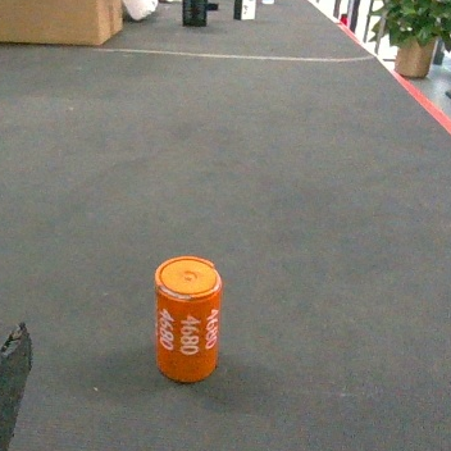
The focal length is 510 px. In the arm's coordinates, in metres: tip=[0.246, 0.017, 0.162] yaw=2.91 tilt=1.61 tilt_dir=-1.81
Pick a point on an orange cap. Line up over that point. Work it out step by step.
Orange cap: at (188, 319)
Where the gripper would land: below the image
Gap right in the image ≈ -0.004 m
Gap up in the image ≈ 0.187 m
Image right, in the arm's axes = (cos(yaw), sin(yaw)) = (cos(2.91), sin(2.91)) = (-0.973, 0.230)
Image up, in the arm's axes = (-sin(yaw), cos(yaw)) = (-0.230, -0.973)
Move = gap right × image right + gap up × image up = -0.004 × (-0.973, 0.230) + 0.187 × (-0.230, -0.973) = (-0.039, -0.183) m
New position = tip + move = (0.246, 0.017) + (-0.039, -0.183) = (0.207, -0.166) m
Length of the move = √((-0.039)² + (-0.183)²) = 0.187 m
Lined up before the move (within 0.02 m)? 0.187 ≥ 0.02, so no
